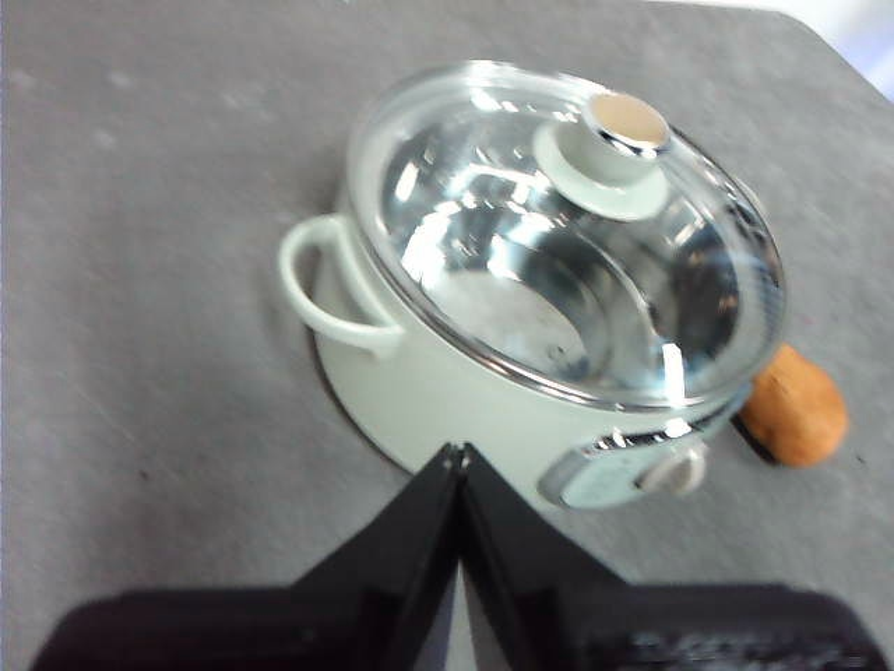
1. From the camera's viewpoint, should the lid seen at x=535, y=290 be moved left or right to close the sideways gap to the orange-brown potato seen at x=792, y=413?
right
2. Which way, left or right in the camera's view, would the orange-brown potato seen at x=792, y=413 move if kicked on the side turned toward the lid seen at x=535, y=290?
right
